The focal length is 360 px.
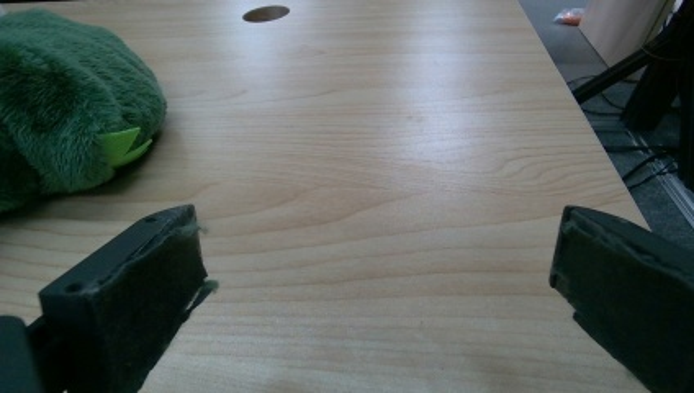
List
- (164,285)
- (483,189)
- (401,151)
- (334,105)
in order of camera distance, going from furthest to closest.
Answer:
1. (334,105)
2. (401,151)
3. (483,189)
4. (164,285)

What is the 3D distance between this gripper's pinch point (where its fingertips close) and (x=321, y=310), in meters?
0.045

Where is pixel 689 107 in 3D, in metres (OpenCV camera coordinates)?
(0.823, -0.213, 0.849)

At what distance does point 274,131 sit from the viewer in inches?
8.61

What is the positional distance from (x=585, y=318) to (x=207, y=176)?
17.8cm

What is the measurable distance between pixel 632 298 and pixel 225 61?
310mm

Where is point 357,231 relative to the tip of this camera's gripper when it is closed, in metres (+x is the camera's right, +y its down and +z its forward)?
(-0.004, 0.009, 0.046)

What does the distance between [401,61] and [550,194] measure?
0.518 feet

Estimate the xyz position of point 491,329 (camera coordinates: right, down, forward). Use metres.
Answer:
(0.050, 0.046, 0.123)

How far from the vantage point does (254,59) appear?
0.971ft

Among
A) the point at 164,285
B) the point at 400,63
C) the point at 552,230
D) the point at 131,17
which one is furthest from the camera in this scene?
the point at 131,17

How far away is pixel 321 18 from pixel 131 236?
337mm

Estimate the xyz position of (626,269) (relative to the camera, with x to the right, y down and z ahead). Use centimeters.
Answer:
(5.2, 1.4, 6.6)

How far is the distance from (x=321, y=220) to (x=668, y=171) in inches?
55.12

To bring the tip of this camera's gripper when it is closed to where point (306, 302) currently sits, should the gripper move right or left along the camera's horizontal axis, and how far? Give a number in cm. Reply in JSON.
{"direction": "left", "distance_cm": 2.4}

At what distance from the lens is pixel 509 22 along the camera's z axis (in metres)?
0.310

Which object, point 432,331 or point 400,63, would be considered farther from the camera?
point 400,63

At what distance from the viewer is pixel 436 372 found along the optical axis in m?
0.114

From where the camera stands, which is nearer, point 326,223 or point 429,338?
point 429,338

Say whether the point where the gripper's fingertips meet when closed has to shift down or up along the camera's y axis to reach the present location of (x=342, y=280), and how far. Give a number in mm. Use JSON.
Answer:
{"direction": "down", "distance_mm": 27}

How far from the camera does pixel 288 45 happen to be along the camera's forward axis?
31.2 centimetres

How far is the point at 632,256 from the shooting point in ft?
0.212

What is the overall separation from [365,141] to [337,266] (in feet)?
0.278

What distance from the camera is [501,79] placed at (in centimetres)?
24.2

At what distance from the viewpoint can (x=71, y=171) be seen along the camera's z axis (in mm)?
167

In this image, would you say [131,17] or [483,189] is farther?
[131,17]

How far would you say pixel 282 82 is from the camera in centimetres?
26.4
